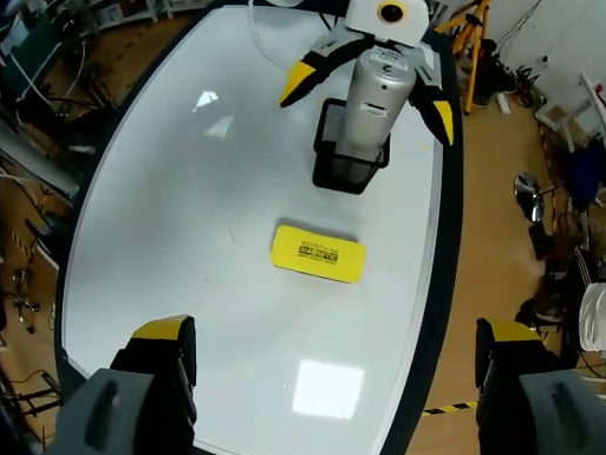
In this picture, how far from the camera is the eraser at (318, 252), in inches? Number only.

11.4

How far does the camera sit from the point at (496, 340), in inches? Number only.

2.4

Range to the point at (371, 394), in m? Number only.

0.276

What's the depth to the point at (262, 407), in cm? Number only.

27.0

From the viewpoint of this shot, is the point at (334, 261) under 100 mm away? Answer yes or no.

No.

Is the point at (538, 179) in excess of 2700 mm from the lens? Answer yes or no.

No.

